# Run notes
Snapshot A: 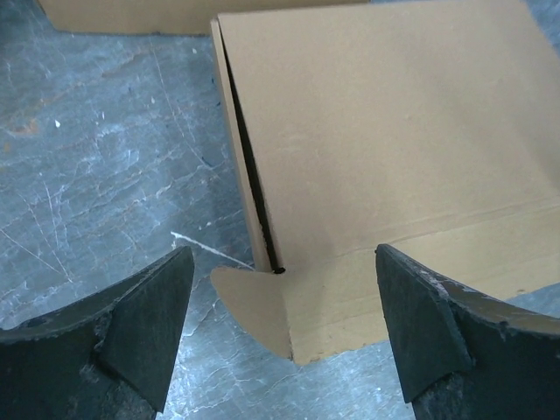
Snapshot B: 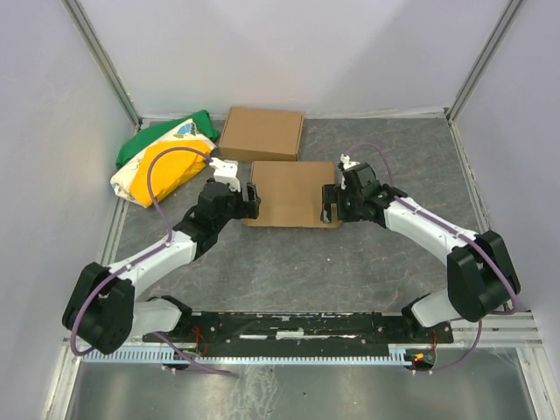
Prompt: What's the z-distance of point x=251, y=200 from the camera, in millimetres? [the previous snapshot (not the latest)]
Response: Roughly 204 mm.

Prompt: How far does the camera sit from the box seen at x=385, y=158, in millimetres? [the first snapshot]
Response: Roughly 210 mm.

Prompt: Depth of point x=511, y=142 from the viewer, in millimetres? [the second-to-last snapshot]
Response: Roughly 228 mm.

